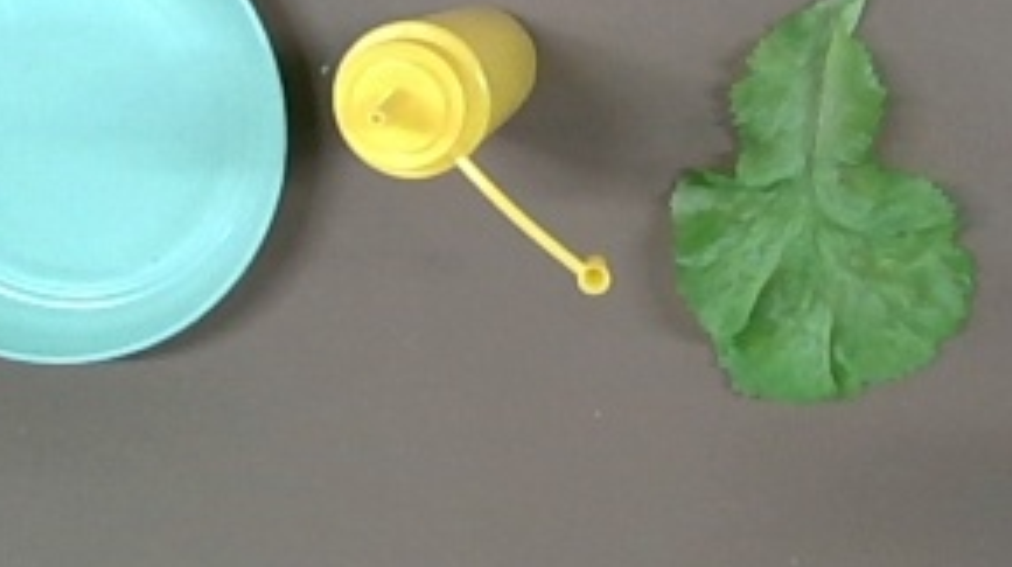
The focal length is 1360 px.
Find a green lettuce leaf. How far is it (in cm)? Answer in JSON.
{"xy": [824, 260], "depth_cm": 54.7}
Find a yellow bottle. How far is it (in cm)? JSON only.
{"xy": [425, 85], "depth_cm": 39.5}
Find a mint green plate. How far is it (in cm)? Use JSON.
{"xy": [36, 85], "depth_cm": 54.6}
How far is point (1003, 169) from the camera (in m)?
0.55
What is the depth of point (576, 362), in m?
0.57
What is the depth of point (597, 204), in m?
0.56
